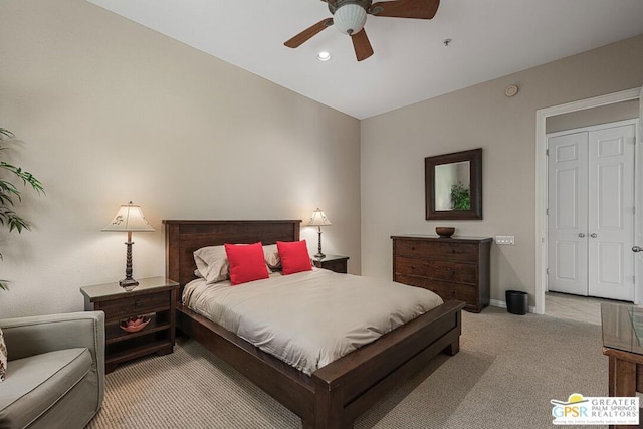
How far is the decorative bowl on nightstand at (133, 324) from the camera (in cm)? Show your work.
Edge pixels: (119, 327), (150, 320)
Actual span ≈ 25.5 cm
Apparent span = √((150 - 119)² + (327 - 320)²) = 32 px
Focal length ≈ 290 px
Depth = focal length × actual span / apparent span = 290 × 25.5 / 32 = 231.1 cm
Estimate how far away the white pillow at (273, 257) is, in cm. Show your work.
Edge pixels: (269, 244), (274, 270)
Actual span ≈ 30.2 cm
Apparent span = √((274 - 269)² + (270 - 244)²) = 26 px
Depth = focal length × actual span / apparent span = 290 × 30.2 / 26 = 336.8 cm
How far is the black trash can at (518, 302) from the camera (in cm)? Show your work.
Edge pixels: (517, 290), (517, 315)
Actual span ≈ 29.4 cm
Apparent span = 315 - 290 = 25 px
Depth = focal length × actual span / apparent span = 290 × 29.4 / 25 = 341.0 cm
